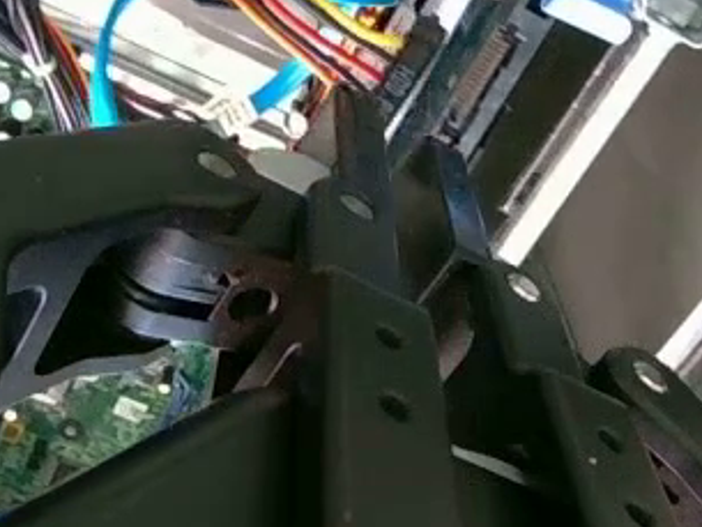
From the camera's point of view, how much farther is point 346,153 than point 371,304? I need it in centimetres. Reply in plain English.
3.8cm more distance.

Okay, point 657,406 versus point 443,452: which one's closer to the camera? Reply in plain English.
Pretty sure it's point 443,452.

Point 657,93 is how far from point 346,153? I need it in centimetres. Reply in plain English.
Roughly 19.7cm in a straight line.

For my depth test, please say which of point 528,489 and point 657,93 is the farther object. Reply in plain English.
That would be point 657,93.

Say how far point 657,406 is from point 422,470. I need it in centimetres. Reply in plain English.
Just about 4.8cm.

